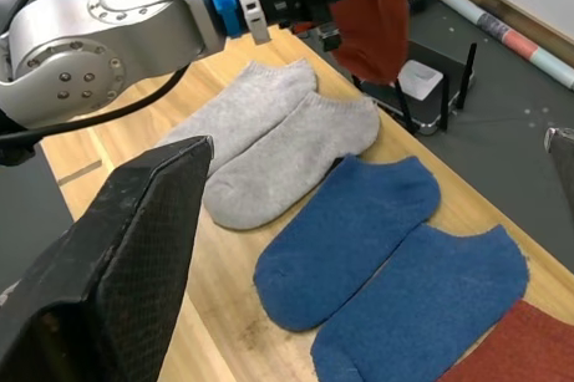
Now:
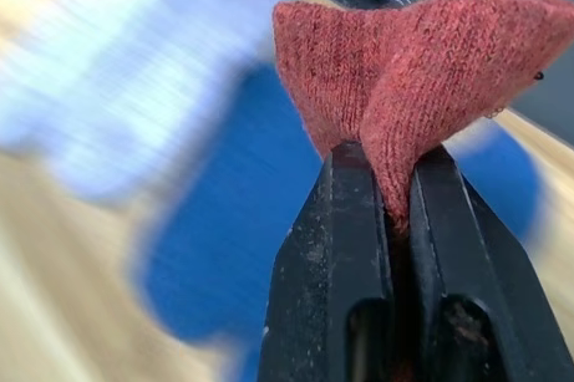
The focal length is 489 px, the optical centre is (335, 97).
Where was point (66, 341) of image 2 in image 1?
[199, 320]
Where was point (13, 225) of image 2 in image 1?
hidden
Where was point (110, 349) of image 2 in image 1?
[230, 328]
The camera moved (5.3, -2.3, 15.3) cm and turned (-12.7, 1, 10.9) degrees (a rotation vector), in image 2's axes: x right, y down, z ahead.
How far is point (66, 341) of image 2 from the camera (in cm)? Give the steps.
Match in image 1: (199, 320)
Lens distortion: small
Corrected for the turn = (199, 320) rotated by (12.7, -1, -10.9) degrees = (232, 221)
Shift in x = 232 - 66 = 166 px
Pixels from centre = 232 - 335 = -103 px
Depth = (focal length * move right - pixels from centre * move ahead) / shift = (489 * 5.3 - (-103) * 15.3) / 166 = (2591.7 - (-1575.9)) / 166 = 4167.6 / 166 = 25.1 cm
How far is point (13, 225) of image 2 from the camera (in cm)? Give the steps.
Match in image 1: hidden, so can't triangulate
Estimated depth ≈ 28.4 cm
